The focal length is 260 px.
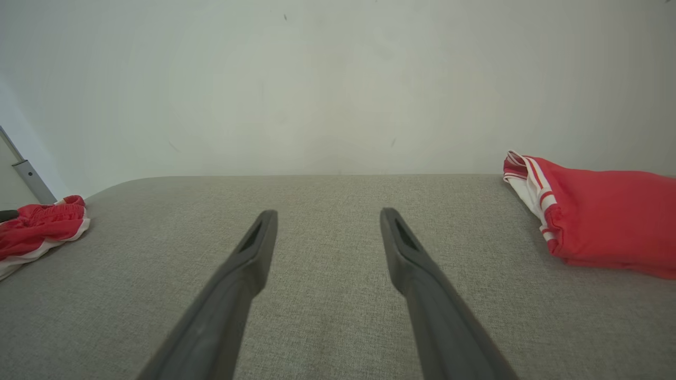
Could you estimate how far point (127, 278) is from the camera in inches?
9.45

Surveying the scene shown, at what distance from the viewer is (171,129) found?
62.3 cm

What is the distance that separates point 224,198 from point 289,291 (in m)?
0.21

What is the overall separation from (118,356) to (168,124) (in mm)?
596

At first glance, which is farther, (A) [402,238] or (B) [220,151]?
(B) [220,151]

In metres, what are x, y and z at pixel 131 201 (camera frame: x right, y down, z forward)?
(-0.327, -0.012, 0.402)

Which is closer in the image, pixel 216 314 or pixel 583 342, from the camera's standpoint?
pixel 216 314

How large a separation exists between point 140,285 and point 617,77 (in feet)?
2.16

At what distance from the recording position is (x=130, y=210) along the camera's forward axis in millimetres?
370

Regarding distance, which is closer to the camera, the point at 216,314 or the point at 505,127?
the point at 216,314

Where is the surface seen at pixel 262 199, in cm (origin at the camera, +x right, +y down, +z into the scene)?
(-10.0, -1.3, 33.9)

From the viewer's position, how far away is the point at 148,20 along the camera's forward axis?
0.50 metres

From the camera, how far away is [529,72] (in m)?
0.38

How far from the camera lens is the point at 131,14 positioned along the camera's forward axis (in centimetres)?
50.7

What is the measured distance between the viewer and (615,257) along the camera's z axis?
167 mm

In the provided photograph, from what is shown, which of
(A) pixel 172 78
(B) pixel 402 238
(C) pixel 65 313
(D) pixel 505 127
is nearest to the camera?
(B) pixel 402 238

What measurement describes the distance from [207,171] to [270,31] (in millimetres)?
369

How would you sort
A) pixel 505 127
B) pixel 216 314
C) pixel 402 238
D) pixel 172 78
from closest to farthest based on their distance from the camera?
pixel 216 314 → pixel 402 238 → pixel 505 127 → pixel 172 78

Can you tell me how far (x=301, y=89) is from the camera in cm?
49.2

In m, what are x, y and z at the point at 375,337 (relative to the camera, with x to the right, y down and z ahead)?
(0.024, 0.082, 0.164)

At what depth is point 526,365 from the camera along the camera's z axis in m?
0.14

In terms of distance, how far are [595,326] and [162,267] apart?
0.34 m

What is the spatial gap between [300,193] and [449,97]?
0.30 meters
